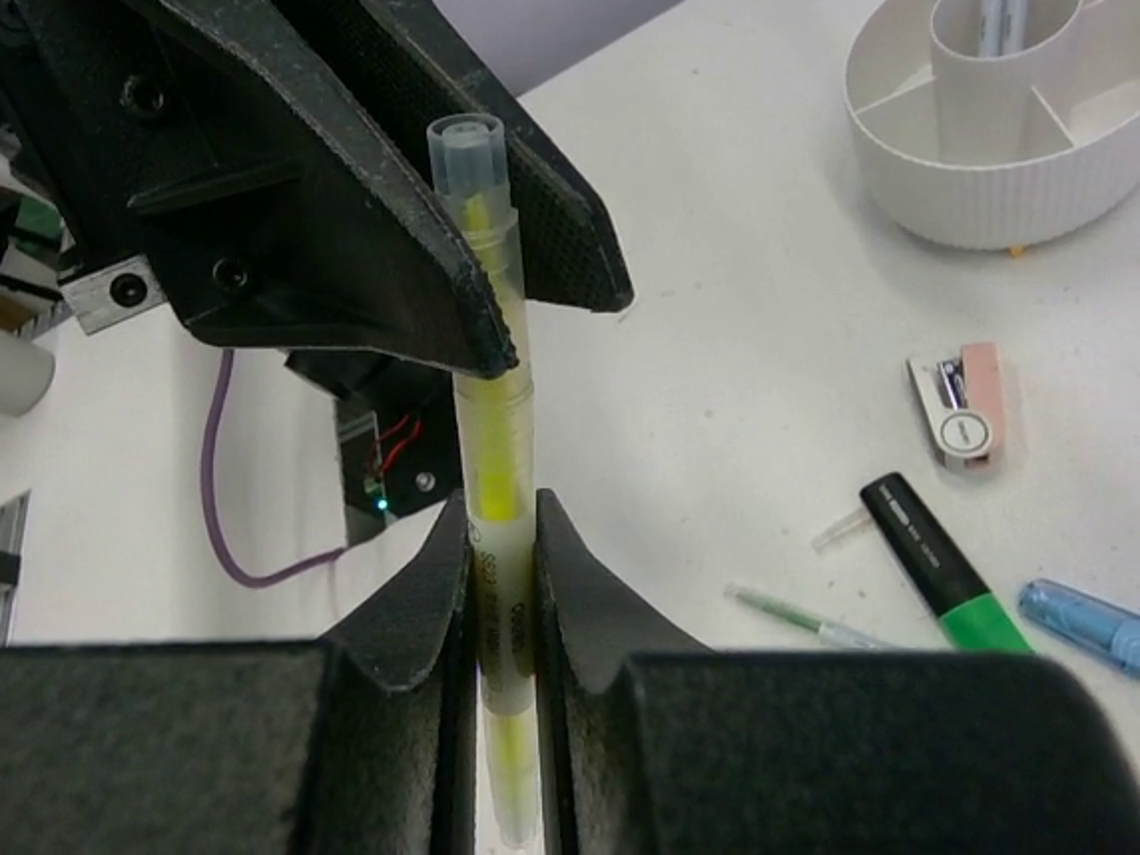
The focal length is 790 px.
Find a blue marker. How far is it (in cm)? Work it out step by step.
Pixel: (1085, 620)
Endpoints: (1074, 645), (1098, 601)
Apparent size = sqrt((1098 - 1074)**2 + (645 - 601)**2) = 50 px
True size ~ 2.2 cm
Distance = focal length * true size / apparent size = 790 * 2.2 / 50 = 34.8 cm
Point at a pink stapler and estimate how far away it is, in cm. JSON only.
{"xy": [961, 387], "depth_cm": 39.5}
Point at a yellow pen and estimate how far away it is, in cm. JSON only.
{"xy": [469, 142], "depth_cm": 9.1}
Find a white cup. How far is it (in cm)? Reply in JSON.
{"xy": [987, 96], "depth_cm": 37.3}
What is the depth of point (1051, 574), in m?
0.364
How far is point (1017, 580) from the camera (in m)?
0.370
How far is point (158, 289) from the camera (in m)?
0.135
